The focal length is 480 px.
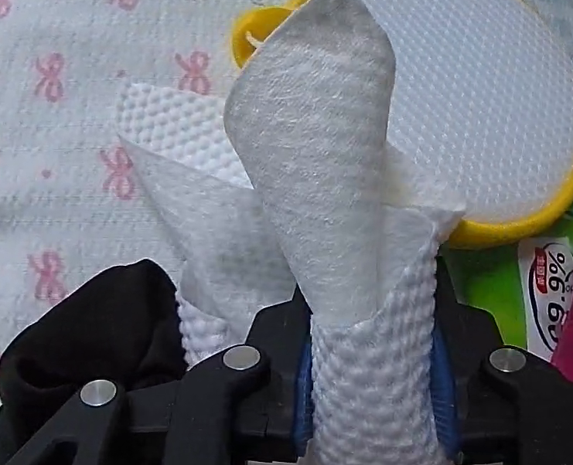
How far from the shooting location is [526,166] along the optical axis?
0.410 feet

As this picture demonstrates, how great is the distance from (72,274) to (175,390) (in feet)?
0.21

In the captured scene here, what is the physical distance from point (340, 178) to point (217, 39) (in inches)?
3.34

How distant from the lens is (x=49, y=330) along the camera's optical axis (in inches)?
4.59

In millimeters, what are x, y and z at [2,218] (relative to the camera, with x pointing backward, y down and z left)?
(-128, 0, 87)

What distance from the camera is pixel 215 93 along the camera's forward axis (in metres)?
0.14

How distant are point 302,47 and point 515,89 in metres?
0.09

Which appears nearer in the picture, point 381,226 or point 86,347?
point 381,226

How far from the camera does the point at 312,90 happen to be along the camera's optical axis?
3.17 inches

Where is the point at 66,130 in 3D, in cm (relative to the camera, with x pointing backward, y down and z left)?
(-13.4, -2.8, 6.9)

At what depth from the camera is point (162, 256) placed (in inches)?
5.30

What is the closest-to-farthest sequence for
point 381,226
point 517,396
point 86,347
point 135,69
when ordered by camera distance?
point 517,396 < point 381,226 < point 86,347 < point 135,69

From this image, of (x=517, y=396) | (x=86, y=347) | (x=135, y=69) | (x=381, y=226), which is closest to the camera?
(x=517, y=396)

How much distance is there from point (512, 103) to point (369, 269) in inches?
3.23

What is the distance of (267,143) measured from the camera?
0.09 m

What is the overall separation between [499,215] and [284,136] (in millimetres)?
69

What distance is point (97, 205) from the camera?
5.24 inches

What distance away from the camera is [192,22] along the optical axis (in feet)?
0.47

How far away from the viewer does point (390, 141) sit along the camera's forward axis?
121 mm

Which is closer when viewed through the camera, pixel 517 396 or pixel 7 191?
pixel 517 396

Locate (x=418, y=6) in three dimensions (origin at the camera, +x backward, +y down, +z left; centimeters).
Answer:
(-13.6, -7.2, -4.1)

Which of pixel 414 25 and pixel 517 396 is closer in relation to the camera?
pixel 517 396

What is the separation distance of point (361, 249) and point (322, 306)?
1.3 cm
